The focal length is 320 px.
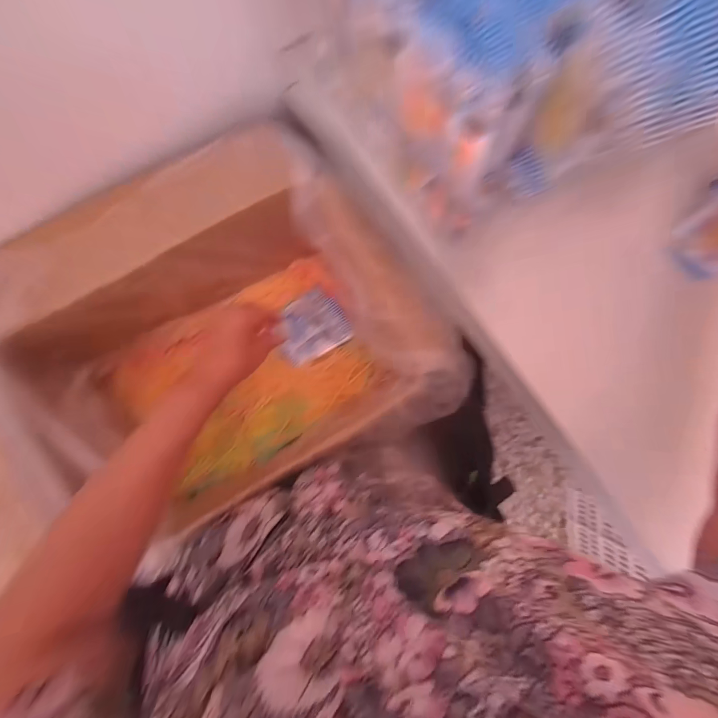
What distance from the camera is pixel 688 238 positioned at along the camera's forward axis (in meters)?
0.38

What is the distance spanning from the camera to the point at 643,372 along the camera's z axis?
0.43 metres

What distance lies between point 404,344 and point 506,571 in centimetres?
21.1

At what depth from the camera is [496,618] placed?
18.6 cm

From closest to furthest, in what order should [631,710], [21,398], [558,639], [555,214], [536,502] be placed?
[631,710]
[558,639]
[21,398]
[555,214]
[536,502]

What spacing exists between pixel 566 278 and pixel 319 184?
1.283 ft

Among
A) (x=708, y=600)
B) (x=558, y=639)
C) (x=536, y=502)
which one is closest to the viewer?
(x=558, y=639)

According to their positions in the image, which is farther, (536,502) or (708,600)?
(536,502)

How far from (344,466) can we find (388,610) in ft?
0.53

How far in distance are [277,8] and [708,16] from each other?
20.26 inches

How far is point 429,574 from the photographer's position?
0.21m

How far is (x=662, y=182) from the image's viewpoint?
375mm

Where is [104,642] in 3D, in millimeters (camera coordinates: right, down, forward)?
(-177, 197, 224)

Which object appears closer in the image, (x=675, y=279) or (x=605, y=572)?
(x=605, y=572)

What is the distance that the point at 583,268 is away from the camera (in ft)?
1.54

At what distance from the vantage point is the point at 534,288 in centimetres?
53.1

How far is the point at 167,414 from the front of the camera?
262mm

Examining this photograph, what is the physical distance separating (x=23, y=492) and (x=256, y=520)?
0.21 meters

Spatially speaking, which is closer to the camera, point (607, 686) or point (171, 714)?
point (607, 686)

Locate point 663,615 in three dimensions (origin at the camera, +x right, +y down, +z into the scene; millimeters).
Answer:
(176, 149, 187)

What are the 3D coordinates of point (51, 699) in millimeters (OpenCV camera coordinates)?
(-163, 181, 172)

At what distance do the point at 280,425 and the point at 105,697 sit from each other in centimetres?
34.6

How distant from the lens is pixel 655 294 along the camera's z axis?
0.41 metres
